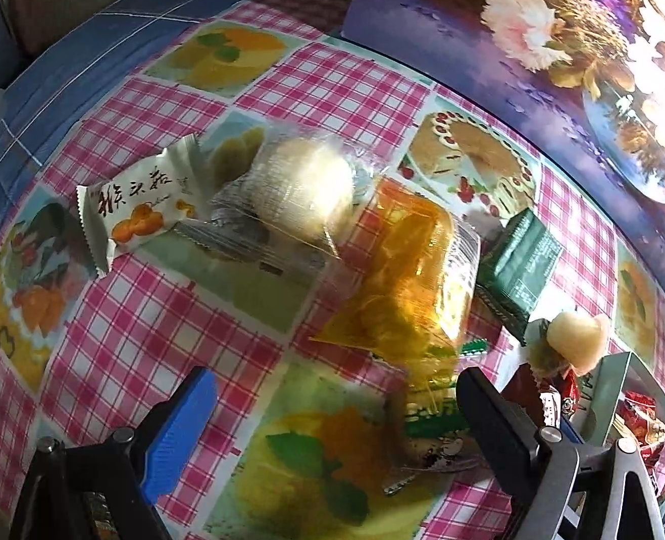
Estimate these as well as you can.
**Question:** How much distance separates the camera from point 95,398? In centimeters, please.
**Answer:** 13 centimeters.

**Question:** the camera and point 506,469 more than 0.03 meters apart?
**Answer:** Yes.

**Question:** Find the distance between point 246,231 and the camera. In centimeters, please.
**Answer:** 14 centimeters.

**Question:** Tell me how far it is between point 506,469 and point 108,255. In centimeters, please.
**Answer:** 20 centimeters.

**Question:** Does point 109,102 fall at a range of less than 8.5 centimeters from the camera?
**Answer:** No.

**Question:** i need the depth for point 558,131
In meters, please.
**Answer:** 0.22 meters.

